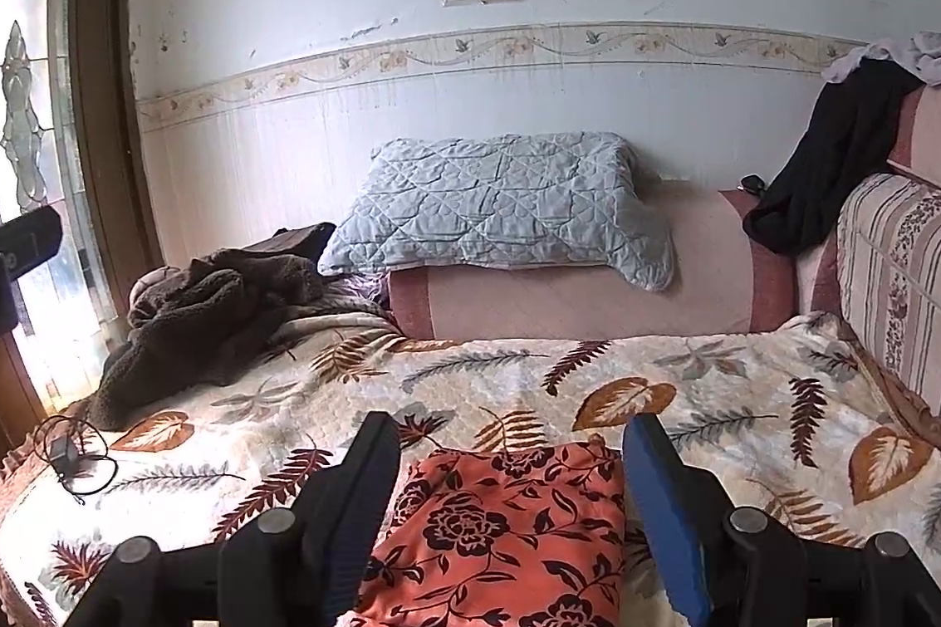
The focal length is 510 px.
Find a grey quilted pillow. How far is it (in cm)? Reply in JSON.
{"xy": [513, 200], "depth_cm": 90.3}
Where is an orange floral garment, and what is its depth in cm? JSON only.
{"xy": [499, 556], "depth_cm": 42.2}
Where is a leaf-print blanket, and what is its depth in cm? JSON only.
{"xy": [795, 418], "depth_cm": 64.1}
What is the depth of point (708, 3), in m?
0.985
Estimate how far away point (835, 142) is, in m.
0.787
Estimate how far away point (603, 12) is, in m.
1.029
